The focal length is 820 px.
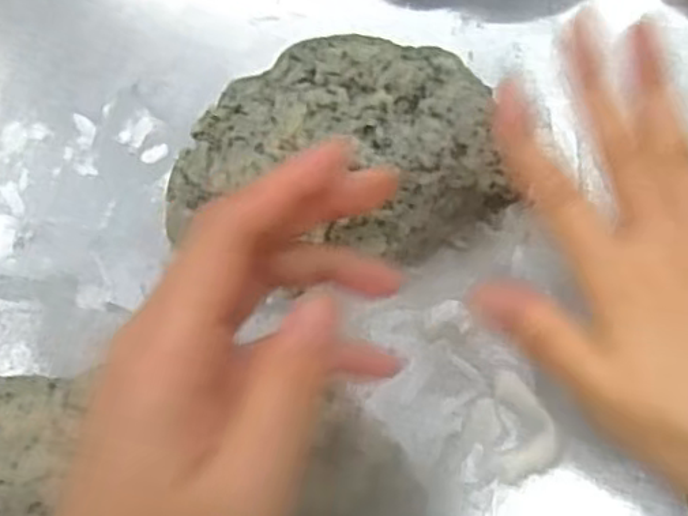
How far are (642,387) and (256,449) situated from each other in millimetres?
121

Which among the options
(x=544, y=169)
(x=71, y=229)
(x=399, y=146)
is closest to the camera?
(x=544, y=169)

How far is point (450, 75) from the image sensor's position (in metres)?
0.33

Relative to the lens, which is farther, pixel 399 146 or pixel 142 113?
pixel 142 113

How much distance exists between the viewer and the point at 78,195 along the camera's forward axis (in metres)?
0.37

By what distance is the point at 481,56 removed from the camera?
0.37m

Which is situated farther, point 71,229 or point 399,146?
point 71,229

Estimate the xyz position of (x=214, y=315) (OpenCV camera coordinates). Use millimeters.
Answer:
(-32, 14, 211)

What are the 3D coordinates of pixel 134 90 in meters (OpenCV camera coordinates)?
(-0.097, -0.078, 0.383)

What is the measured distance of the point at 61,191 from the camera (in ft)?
1.22

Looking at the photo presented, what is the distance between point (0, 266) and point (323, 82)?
15.9cm

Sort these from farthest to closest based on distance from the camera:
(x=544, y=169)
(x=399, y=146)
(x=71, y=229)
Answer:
(x=71, y=229) > (x=399, y=146) > (x=544, y=169)

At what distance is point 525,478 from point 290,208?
0.544ft

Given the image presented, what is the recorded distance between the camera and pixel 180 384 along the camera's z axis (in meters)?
0.21

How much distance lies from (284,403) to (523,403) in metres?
0.15

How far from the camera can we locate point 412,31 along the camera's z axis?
38.2 cm

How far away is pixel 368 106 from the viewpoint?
0.33m

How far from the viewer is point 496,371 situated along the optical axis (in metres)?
0.33

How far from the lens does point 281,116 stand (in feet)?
1.10

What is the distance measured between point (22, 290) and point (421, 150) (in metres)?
0.18

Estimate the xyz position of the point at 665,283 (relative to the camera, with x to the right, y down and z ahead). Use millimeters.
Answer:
(106, 8, 265)

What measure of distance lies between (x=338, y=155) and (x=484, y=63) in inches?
6.74
